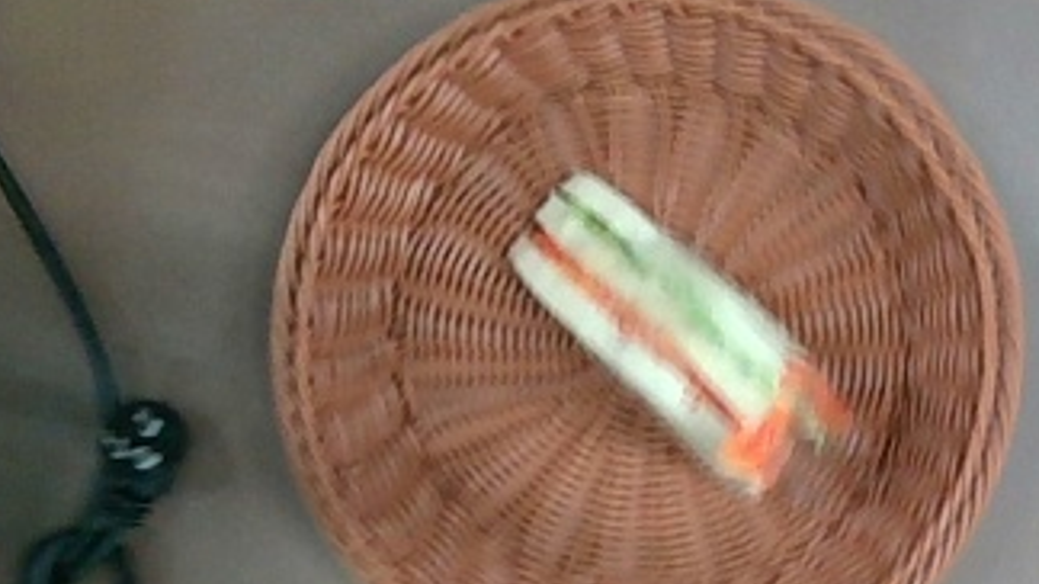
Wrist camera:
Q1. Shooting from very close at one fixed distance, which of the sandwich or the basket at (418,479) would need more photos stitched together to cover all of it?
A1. the basket

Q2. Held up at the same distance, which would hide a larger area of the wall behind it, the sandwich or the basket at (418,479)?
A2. the basket

